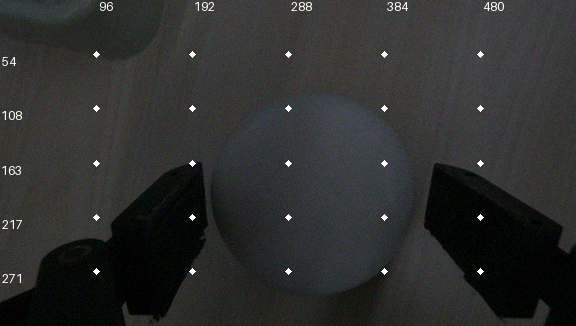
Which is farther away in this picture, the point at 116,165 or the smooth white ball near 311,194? The point at 116,165
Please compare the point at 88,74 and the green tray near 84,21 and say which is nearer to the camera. The green tray near 84,21
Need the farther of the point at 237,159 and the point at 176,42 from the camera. The point at 176,42
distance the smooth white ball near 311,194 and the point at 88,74 Around 120 millimetres
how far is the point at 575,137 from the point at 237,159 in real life Around 129 millimetres
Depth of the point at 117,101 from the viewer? Around 137 millimetres
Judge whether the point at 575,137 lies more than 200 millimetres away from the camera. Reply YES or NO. NO
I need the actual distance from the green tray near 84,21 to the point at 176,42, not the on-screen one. Around 36 millimetres
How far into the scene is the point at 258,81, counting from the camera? Around 129 millimetres
